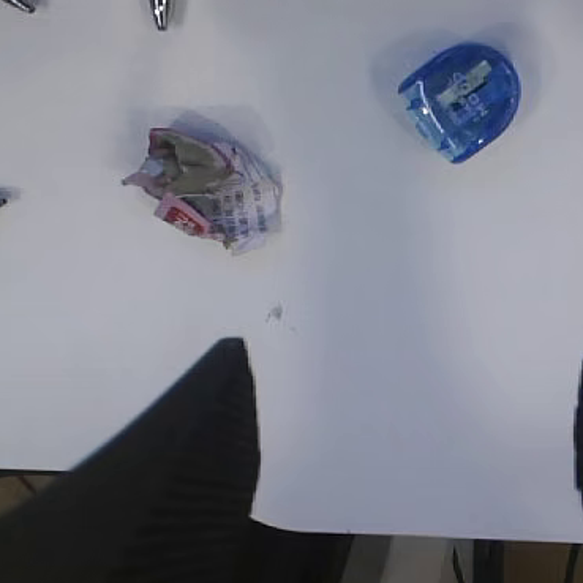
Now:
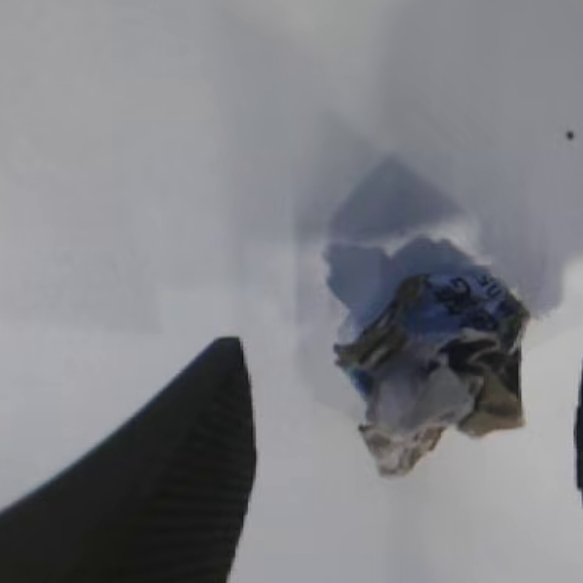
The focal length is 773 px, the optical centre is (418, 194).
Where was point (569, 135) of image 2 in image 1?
out of view
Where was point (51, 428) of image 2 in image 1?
out of view
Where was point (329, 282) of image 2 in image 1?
out of view
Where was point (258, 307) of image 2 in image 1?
out of view
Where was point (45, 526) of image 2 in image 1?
on the gripper
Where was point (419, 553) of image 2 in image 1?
out of view
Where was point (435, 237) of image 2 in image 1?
out of view
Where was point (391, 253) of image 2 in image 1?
out of view
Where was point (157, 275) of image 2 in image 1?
out of view
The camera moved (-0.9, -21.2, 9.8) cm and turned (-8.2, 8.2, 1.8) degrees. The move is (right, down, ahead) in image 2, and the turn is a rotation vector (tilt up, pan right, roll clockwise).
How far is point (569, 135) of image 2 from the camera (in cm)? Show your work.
Match in image 1: out of view, so can't triangulate
Depth by eye: about 13.1 cm
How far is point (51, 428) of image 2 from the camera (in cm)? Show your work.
Match in image 1: out of view, so can't triangulate
Depth by eye: about 14.6 cm
